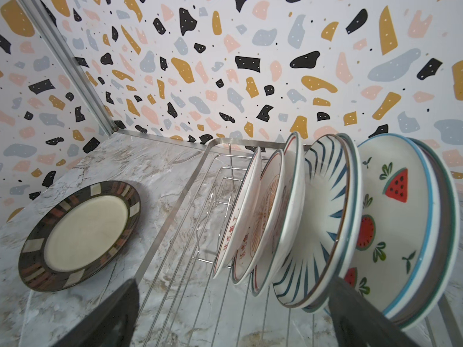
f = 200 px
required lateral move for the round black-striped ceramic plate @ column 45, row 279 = left
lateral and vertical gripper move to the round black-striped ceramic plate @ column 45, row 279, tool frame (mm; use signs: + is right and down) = -324, 209
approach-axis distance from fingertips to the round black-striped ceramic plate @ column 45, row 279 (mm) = 162
